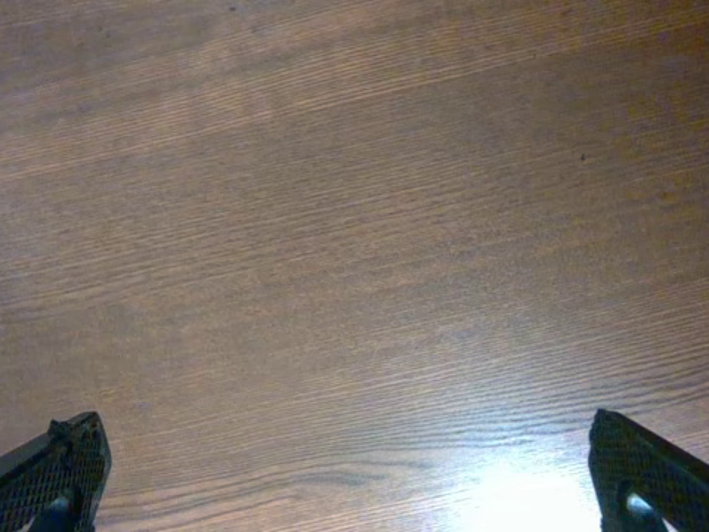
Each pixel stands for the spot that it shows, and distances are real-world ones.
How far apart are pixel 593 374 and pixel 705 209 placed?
0.150m

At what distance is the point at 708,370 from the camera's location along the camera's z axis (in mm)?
356

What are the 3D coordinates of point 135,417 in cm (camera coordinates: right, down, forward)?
(-15.8, 10.9, 33.8)

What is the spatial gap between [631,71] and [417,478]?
34.1cm

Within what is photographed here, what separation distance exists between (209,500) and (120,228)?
206mm

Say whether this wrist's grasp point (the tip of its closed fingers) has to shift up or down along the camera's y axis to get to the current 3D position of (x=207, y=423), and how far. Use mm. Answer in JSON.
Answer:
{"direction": "down", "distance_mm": 78}

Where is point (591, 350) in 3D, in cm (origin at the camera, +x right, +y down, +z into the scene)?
(17.2, 6.2, 35.4)

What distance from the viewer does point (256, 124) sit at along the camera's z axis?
35.1cm

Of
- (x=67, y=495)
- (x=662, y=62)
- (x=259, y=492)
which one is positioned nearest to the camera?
(x=67, y=495)

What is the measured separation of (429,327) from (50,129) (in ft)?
1.033

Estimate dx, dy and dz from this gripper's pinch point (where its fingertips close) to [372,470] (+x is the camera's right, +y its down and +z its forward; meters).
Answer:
(0.016, 0.112, 0.248)

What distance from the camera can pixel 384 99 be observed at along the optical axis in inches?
14.02

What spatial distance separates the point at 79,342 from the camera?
339mm

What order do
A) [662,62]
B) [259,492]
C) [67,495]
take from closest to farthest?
[67,495] → [259,492] → [662,62]

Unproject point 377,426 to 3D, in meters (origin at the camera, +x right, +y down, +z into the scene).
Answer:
(0.016, 0.115, 0.345)

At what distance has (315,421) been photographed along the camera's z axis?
0.343 m

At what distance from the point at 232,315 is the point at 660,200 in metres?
0.327

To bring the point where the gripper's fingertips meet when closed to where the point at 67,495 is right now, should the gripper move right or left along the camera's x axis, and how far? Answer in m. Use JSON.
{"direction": "left", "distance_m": 0.048}

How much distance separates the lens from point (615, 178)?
0.360m

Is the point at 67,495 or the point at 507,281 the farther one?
the point at 507,281

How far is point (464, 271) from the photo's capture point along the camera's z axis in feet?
1.157

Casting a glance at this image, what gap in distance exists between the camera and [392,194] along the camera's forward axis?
1.158 feet

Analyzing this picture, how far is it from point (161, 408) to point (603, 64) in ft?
1.359

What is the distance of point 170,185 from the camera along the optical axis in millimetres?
347

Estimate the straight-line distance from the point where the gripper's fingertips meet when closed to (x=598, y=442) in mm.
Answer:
49
